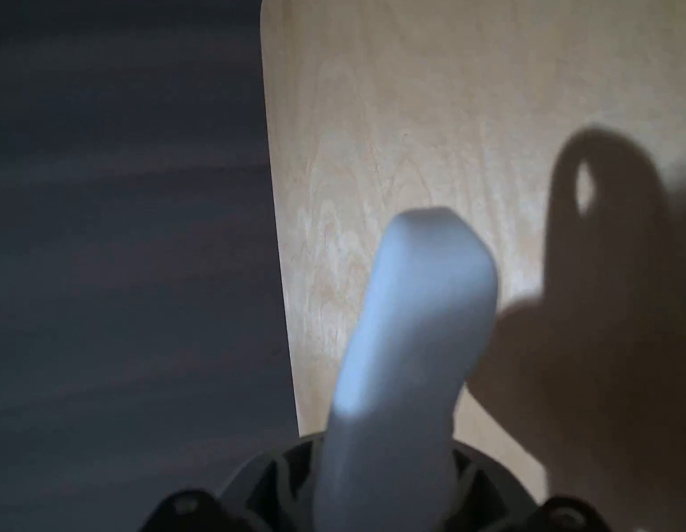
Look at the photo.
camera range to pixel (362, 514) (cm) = 7.1
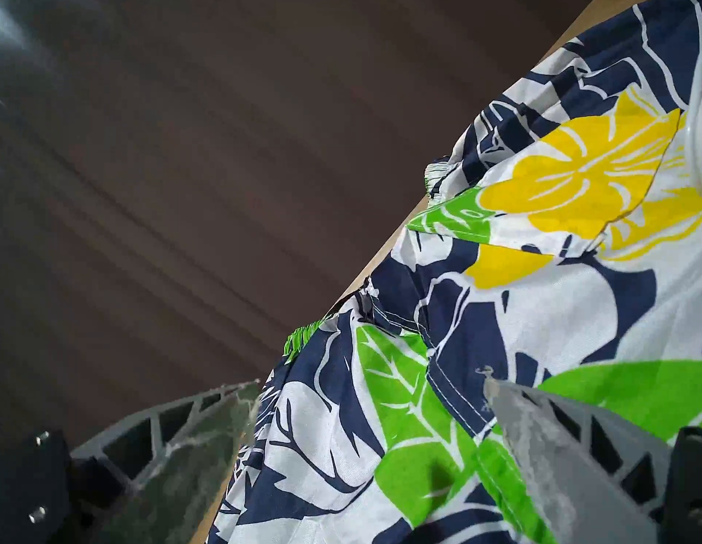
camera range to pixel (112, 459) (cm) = 6.5
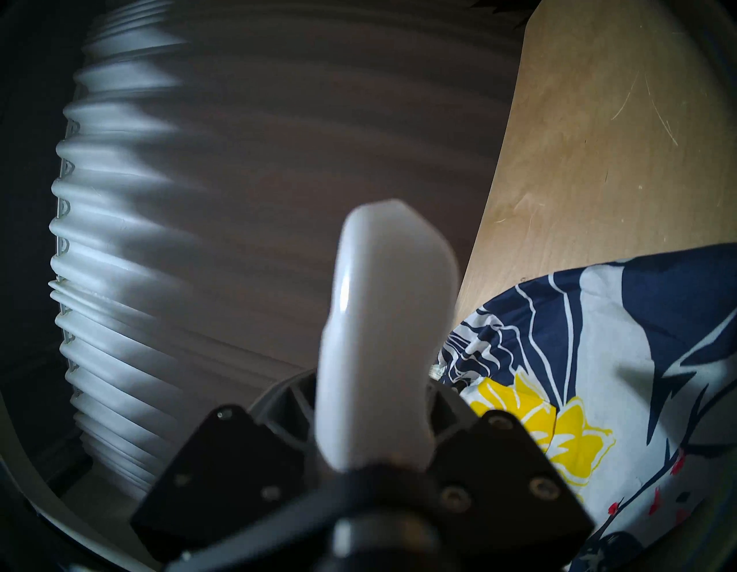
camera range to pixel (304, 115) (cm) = 99.6
